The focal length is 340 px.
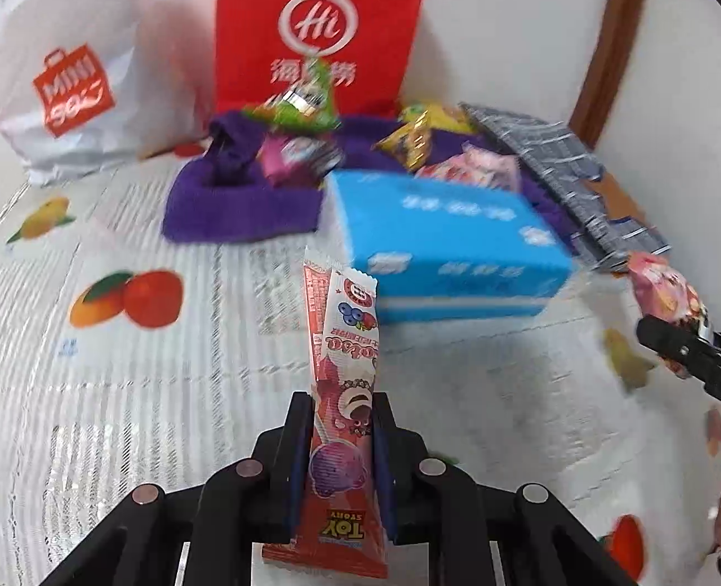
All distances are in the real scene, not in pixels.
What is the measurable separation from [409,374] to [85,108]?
39.4 cm

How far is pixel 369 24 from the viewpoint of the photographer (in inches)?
11.80

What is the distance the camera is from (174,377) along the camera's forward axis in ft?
0.497

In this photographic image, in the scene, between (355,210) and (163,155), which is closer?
(355,210)

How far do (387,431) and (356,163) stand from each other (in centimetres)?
31.4

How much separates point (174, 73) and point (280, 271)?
0.287 metres

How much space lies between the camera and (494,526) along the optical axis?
0.060 m

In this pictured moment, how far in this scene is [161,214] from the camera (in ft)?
0.795

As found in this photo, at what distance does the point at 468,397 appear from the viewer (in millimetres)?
175

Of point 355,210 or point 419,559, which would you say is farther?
point 355,210

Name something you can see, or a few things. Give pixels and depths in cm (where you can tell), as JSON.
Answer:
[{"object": "purple fabric tray", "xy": [239, 208], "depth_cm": 21.5}, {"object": "fruit-print lace cover", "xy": [122, 375]}, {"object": "blue tissue pack", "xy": [450, 247], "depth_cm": 17.2}, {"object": "red Hi paper bag", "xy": [317, 25], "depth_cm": 29.0}, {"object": "white Miniso bag", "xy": [67, 75]}]

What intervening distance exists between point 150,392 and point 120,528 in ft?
0.367

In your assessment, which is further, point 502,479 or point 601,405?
point 601,405

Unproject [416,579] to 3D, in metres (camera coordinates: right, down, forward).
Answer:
(0.026, 0.116, 0.103)

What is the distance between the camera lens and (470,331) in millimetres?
209

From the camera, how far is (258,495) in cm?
6.7

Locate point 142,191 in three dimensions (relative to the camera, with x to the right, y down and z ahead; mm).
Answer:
(-201, -99, 264)

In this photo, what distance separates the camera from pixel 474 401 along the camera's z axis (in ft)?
0.570
